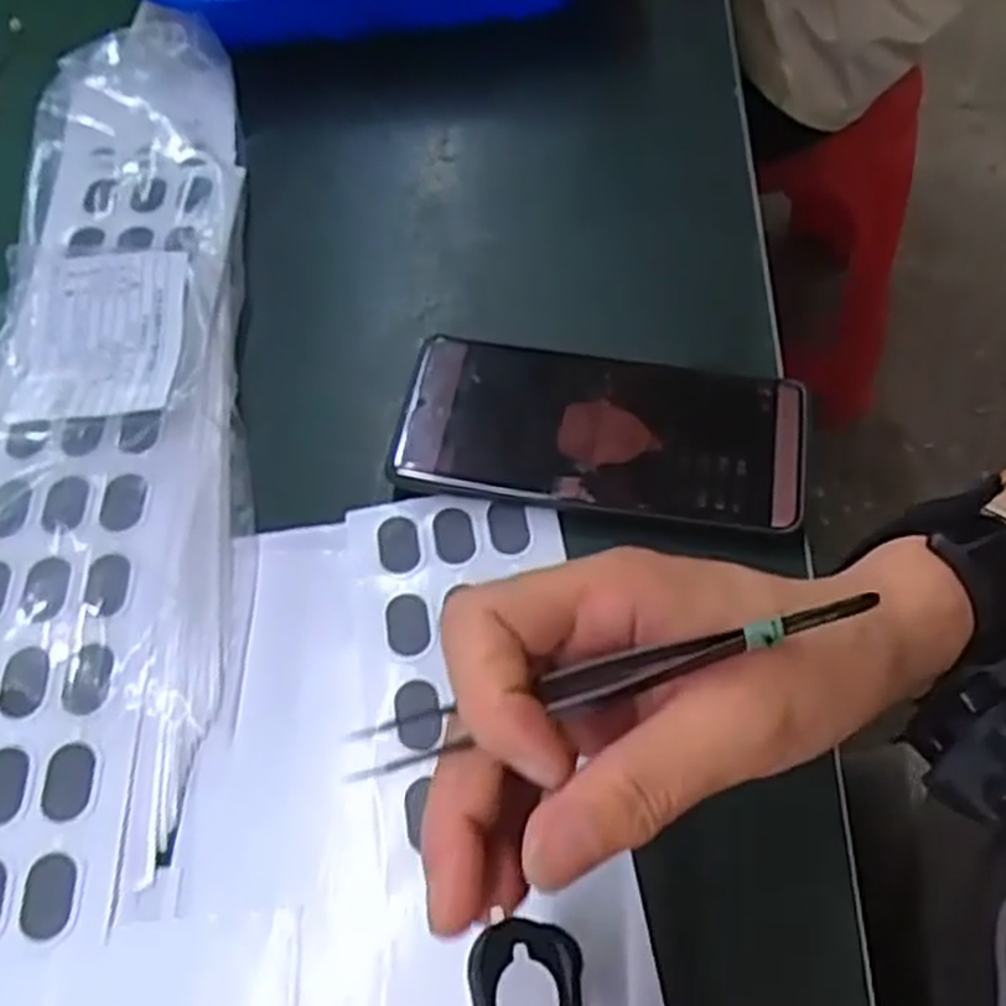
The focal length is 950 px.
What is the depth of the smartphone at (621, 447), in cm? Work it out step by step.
Opposite edges: (400, 413), (804, 463)
Physical size parallel to the image plane ≈ 16.5 cm
Apparent size = √((804 - 400)² + (463 - 413)²) = 407 px
Depth = focal length · physical size / apparent size = 950 · 16.5 / 407 = 38.5 cm
